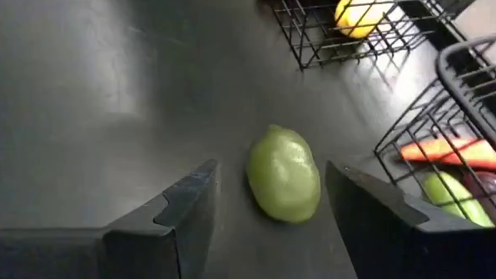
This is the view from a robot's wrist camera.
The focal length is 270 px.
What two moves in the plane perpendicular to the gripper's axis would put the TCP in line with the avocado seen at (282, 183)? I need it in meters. Right: 0.010 m, down: 0.052 m.
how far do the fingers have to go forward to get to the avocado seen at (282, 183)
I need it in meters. Roughly 0.074 m.
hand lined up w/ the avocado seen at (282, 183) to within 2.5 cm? No.
